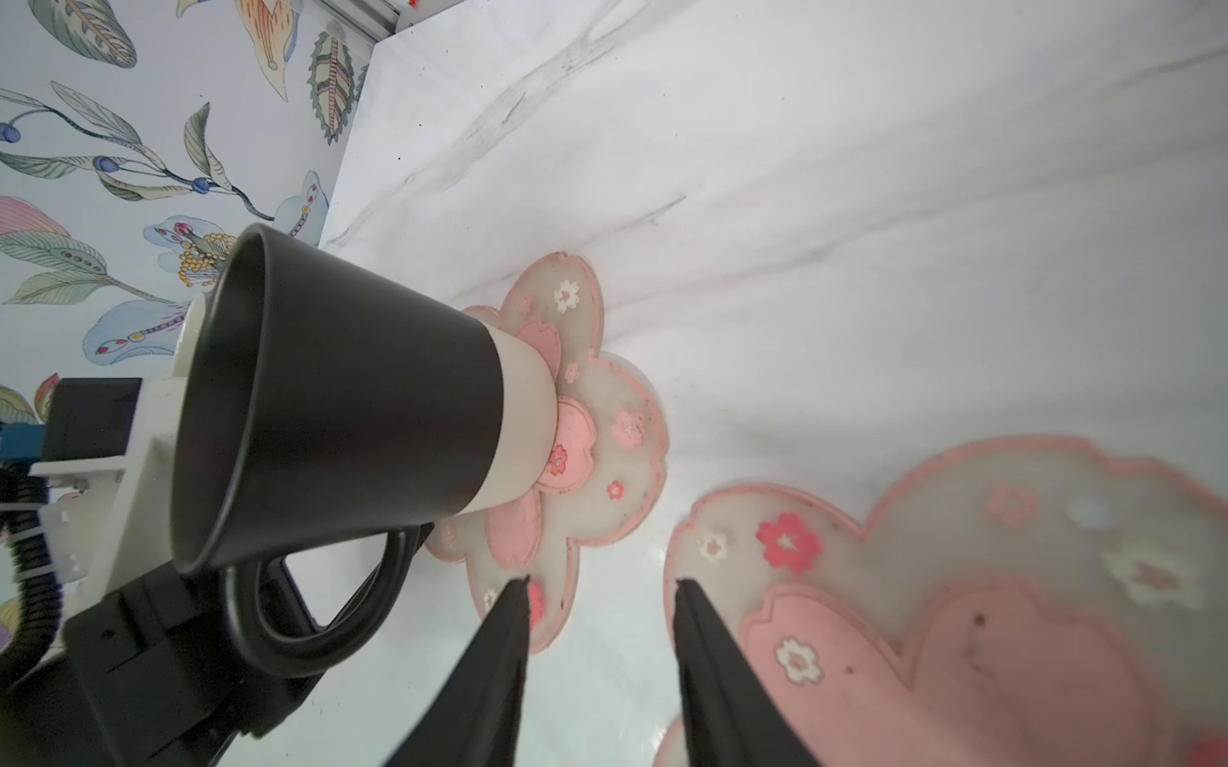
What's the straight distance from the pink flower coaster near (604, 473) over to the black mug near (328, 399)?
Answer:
Best guess: 8.9 cm.
